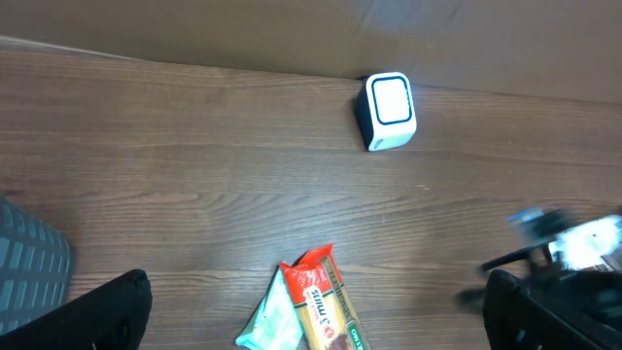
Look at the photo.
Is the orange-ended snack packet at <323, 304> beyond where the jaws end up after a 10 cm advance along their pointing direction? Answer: Yes.
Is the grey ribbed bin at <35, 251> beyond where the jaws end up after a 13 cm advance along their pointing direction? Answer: Yes.
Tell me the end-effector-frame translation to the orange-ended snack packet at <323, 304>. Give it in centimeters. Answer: Shift 1.5 cm right, 30.9 cm down and 26.9 cm forward.
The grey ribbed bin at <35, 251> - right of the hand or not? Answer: No.
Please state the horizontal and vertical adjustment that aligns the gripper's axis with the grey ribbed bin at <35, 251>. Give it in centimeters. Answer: To center the grey ribbed bin at <35, 251> on the tool axis, the gripper moves 30.4 cm left and 15.2 cm down.
